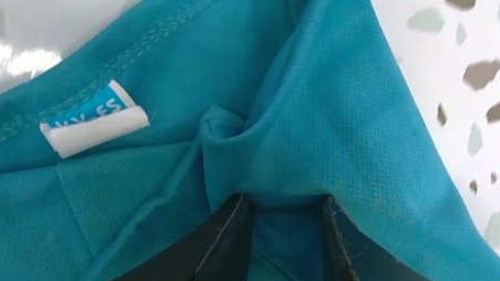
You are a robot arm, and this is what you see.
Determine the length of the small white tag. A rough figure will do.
close to 1 inch
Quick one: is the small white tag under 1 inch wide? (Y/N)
Y
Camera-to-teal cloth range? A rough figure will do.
That's 6 inches.
